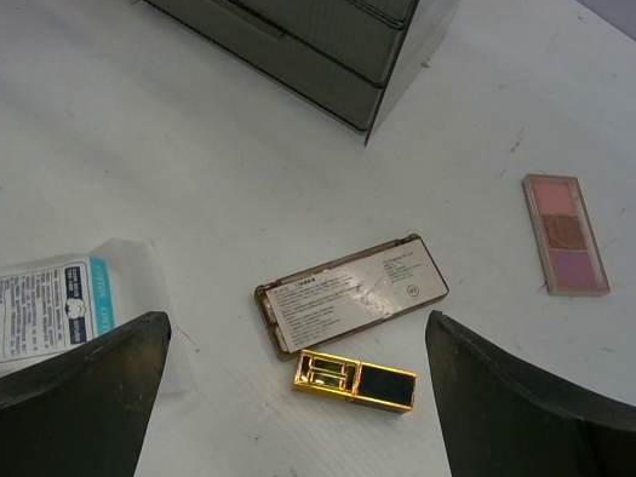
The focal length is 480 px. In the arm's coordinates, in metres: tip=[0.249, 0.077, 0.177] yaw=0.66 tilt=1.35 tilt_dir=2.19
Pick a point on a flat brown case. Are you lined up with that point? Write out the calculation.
Flat brown case: pixel (351, 294)
Spot straight below the gripper: (265, 415)
Offset right in the picture ≈ 0.053 m
Offset up in the picture ≈ 0.078 m
Picture right, in the arm's axes = (cos(yaw), sin(yaw)) = (cos(0.66), sin(0.66)) = (0.790, 0.613)
Picture up, in the arm's axes = (-sin(yaw), cos(yaw)) = (-0.613, 0.790)
Move = offset right × picture right + offset up × picture up = 0.053 × (0.790, 0.613) + 0.078 × (-0.613, 0.790) = (-0.006, 0.094) m
Goal = tip + move = (0.249, 0.077) + (-0.006, 0.094) = (0.243, 0.171) m
Distance to move = √((-0.006)² + 0.094²) = 0.094 m
Lined up (within 0.02 m)? 0.094 ≥ 0.02, so no
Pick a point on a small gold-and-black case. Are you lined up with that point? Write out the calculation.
Small gold-and-black case: pixel (355, 380)
Spot straight below the gripper: (265, 415)
Offset right in the picture ≈ 0.052 m
Offset up in the picture ≈ 0.018 m
Picture right, in the arm's axes = (cos(yaw), sin(yaw)) = (cos(0.66), sin(0.66)) = (0.790, 0.613)
Picture up, in the arm's axes = (-sin(yaw), cos(yaw)) = (-0.613, 0.790)
Move = offset right × picture right + offset up × picture up = 0.052 × (0.790, 0.613) + 0.018 × (-0.613, 0.790) = (0.030, 0.046) m
Goal = tip + move = (0.249, 0.077) + (0.030, 0.046) = (0.279, 0.123) m
Distance to move = √(0.030² + 0.046²) = 0.055 m
Lined up (within 0.02 m)? 0.055 ≥ 0.02, so no
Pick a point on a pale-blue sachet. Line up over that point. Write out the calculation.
Pale-blue sachet: pixel (19, 309)
Spot straight below the gripper: (265, 415)
Offset right in the picture ≈ -0.137 m
Offset up in the picture ≈ 0.043 m
Picture right, in the arm's axes = (cos(yaw), sin(yaw)) = (cos(0.66), sin(0.66)) = (0.790, 0.613)
Picture up, in the arm's axes = (-sin(yaw), cos(yaw)) = (-0.613, 0.790)
Move = offset right × picture right + offset up × picture up = -0.137 × (0.790, 0.613) + 0.043 × (-0.613, 0.790) = (-0.135, -0.050) m
Goal = tip + move = (0.249, 0.077) + (-0.135, -0.050) = (0.114, 0.027) m
Distance to move = √((-0.135)² + (-0.050)²) = 0.144 m
Lined up before the move (within 0.02 m)? 0.144 ≥ 0.02, so no
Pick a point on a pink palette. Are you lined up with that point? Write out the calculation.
Pink palette: pixel (567, 234)
Spot straight below the gripper: (265, 415)
Offset right in the picture ≈ 0.229 m
Offset up in the picture ≈ 0.142 m
Picture right, in the arm's axes = (cos(yaw), sin(yaw)) = (cos(0.66), sin(0.66)) = (0.790, 0.613)
Picture up, in the arm's axes = (-sin(yaw), cos(yaw)) = (-0.613, 0.790)
Move = offset right × picture right + offset up × picture up = 0.229 × (0.790, 0.613) + 0.142 × (-0.613, 0.790) = (0.094, 0.253) m
Goal = tip + move = (0.249, 0.077) + (0.094, 0.253) = (0.343, 0.330) m
Distance to move = √(0.094² + 0.253²) = 0.270 m
Lined up (within 0.02 m)? 0.270 ≥ 0.02, so no
